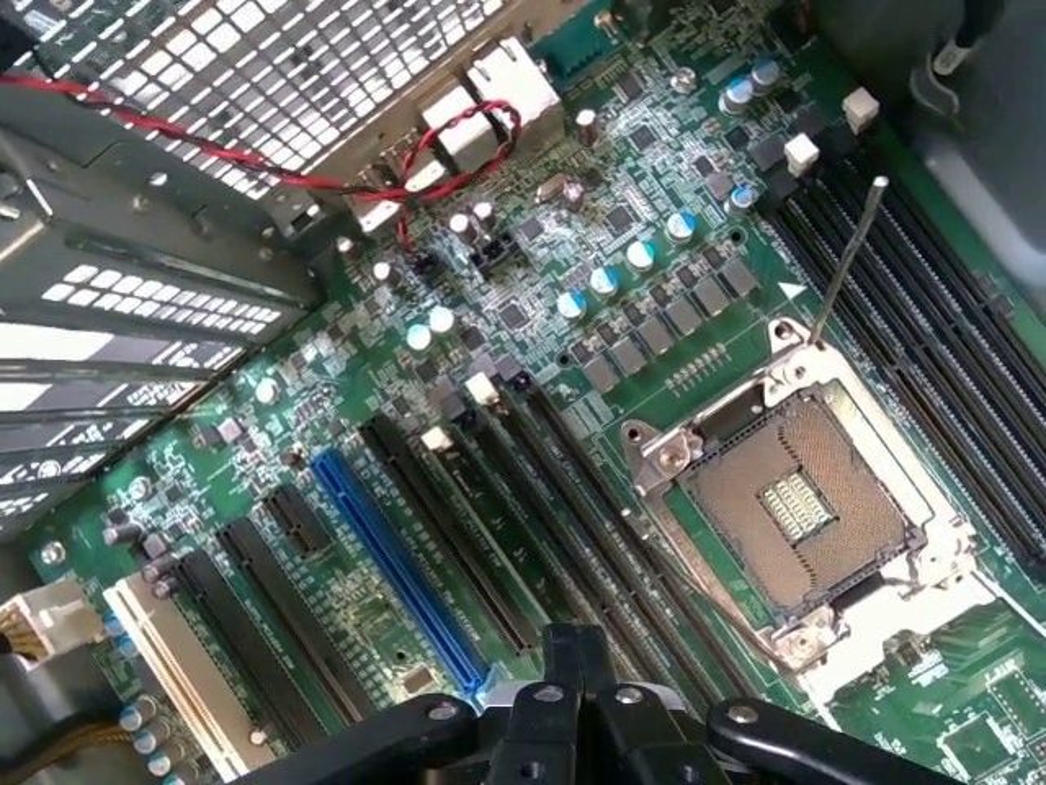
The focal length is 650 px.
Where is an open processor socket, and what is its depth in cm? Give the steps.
Location: (800, 499)
Opposite edges: (702, 583), (905, 444)
Size in the image = √((905 − 702)² + (583 − 444)²) = 246 px
Physical size ≈ 7.6 cm
Depth = focal length × physical size ÷ size in the image = 650 × 7.6 ÷ 246 = 20.1 cm
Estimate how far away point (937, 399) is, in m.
0.197
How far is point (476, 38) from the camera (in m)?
0.176
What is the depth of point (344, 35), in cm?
14.4
